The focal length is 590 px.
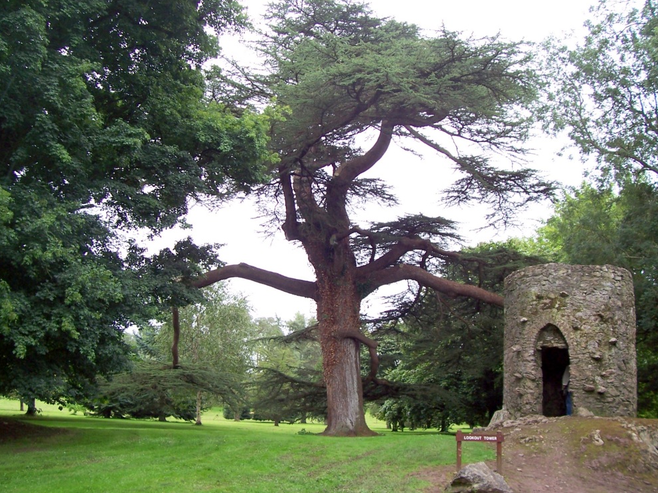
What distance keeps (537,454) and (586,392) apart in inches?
89.3

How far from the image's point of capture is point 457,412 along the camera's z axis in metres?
23.8

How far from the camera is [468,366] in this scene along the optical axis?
66.4 feet

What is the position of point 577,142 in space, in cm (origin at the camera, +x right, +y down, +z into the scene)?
(861, -360, 2066)

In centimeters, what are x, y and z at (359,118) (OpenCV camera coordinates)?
(82, -345, 1596)

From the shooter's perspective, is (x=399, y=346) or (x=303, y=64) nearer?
(x=303, y=64)

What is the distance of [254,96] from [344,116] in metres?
3.77

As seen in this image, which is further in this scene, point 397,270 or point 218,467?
point 397,270

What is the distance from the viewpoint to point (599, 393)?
12.5 m

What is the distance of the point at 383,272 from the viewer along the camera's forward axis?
18.4 metres

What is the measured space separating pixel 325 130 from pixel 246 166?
138 inches

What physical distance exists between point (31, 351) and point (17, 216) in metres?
2.48

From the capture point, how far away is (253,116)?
13.1 metres

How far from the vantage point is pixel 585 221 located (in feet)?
65.9

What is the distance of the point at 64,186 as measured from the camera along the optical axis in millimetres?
10887

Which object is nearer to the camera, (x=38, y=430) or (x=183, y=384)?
(x=38, y=430)

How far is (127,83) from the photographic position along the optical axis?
41.1ft

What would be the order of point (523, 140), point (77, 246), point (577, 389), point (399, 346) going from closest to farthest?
point (77, 246)
point (577, 389)
point (523, 140)
point (399, 346)

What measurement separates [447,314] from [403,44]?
29.5 feet

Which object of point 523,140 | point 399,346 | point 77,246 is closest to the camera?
point 77,246

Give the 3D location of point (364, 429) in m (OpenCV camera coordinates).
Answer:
(1.02, 5.30, 17.19)

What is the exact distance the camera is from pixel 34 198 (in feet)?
31.7

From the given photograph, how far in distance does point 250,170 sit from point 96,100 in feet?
11.6
